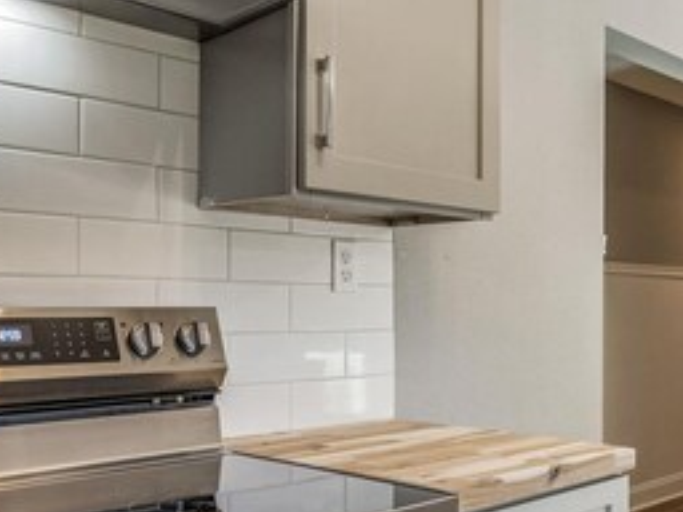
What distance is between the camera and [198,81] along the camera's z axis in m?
1.83

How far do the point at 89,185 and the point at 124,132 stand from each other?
12 centimetres

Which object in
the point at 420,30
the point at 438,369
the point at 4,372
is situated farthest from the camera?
the point at 438,369

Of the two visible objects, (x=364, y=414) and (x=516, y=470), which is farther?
(x=364, y=414)

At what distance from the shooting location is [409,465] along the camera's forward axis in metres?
1.54

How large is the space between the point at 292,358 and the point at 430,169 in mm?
488

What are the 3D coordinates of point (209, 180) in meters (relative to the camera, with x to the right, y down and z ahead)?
(-0.24, -0.14, 1.79)

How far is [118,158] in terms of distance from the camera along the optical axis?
1717mm

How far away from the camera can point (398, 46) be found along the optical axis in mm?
1739

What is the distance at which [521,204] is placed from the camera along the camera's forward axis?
2.46 meters

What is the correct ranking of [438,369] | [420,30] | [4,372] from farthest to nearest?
[438,369], [420,30], [4,372]

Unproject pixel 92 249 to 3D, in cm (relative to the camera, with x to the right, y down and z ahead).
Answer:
(-43, -1, 167)

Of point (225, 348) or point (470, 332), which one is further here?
point (470, 332)

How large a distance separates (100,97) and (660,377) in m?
4.31

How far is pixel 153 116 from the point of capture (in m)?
1.77

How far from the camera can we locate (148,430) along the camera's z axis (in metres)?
1.61

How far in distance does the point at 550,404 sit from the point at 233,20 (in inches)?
55.2

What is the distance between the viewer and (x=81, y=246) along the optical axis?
1654 millimetres

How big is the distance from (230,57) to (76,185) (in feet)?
1.19

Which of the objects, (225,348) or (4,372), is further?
(225,348)

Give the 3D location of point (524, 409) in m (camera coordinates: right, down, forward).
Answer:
(0.50, 0.42, 2.44)

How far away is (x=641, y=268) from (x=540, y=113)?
286 centimetres

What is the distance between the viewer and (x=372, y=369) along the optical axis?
2073 mm
